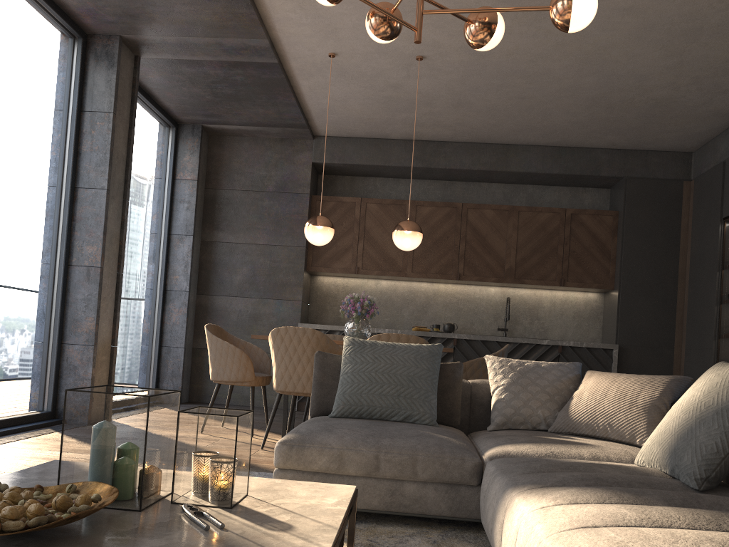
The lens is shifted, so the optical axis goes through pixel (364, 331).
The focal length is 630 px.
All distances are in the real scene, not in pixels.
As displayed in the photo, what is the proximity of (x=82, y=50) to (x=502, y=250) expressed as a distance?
4.44m

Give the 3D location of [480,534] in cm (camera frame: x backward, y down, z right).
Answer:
(-250, 81, 46)

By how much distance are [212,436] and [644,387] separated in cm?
215

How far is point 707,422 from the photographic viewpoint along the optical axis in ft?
6.25

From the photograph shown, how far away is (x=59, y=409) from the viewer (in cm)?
478

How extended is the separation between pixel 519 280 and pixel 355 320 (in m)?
2.78

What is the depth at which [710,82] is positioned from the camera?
199 inches

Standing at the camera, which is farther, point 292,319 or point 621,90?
point 292,319

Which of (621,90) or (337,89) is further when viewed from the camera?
(337,89)

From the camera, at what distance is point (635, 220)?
6.69 metres

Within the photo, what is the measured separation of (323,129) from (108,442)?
232 inches

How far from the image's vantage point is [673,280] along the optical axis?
6642 millimetres

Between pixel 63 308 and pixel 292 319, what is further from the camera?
pixel 292 319

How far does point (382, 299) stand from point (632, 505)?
5.89 meters

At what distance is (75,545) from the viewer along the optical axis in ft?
3.80

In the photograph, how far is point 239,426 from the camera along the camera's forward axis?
1511 millimetres

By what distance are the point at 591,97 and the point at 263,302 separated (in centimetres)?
385

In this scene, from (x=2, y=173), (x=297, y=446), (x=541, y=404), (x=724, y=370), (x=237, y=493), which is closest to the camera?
(x=237, y=493)

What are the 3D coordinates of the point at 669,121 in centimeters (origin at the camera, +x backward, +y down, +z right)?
(-591, -197, 287)

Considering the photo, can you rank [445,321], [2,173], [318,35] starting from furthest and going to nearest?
[445,321] → [318,35] → [2,173]

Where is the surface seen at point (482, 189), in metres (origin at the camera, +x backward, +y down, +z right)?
(-7.33, -1.65, 1.37)

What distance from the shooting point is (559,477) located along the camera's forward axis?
6.24 feet

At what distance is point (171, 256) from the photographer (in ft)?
22.1
